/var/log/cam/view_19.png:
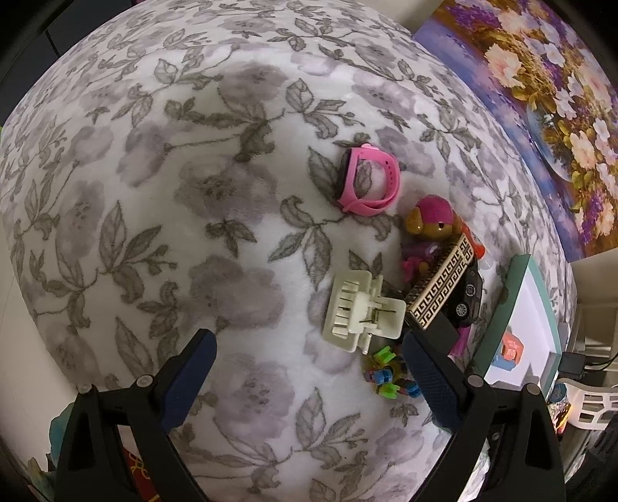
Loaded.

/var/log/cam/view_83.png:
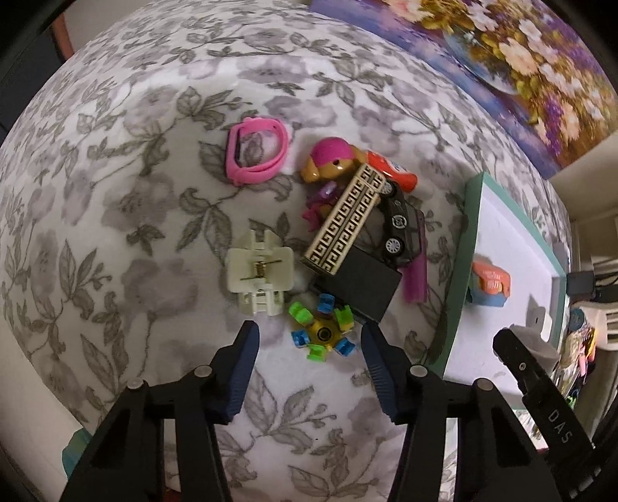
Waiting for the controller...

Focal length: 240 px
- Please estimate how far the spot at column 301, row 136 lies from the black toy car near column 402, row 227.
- 11.7 centimetres
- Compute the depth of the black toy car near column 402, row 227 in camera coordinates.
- 15.6 centimetres
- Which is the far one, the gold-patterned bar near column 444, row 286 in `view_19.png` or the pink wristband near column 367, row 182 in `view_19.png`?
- the pink wristband
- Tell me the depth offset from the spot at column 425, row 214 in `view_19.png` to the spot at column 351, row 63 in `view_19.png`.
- 3.8 centimetres
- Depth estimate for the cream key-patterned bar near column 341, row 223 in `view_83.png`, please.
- 13.8 centimetres
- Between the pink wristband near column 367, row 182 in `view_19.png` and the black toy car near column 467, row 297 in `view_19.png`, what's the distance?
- 12.7 centimetres
